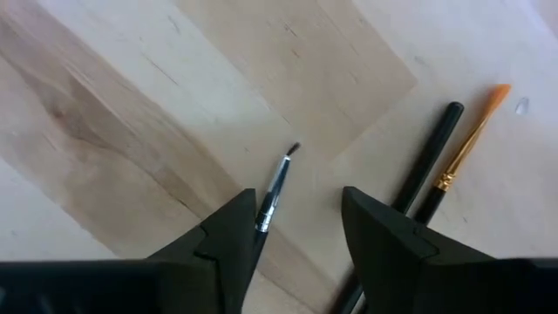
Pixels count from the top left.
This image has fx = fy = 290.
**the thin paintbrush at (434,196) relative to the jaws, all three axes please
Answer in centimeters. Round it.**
5 right, 1 up and 1 back

